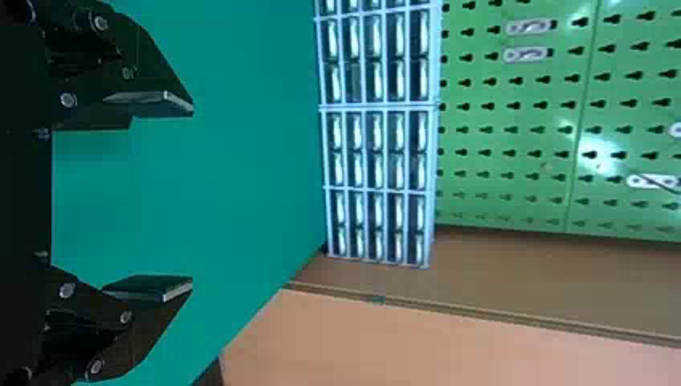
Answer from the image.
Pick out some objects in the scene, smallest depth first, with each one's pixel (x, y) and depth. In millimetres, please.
teal panel: [227, 197], 450 mm
light blue plastic rack: [379, 65], 639 mm
teal panel: [633, 97], 646 mm
green metal pegboard: [548, 108], 699 mm
teal panel: [508, 134], 738 mm

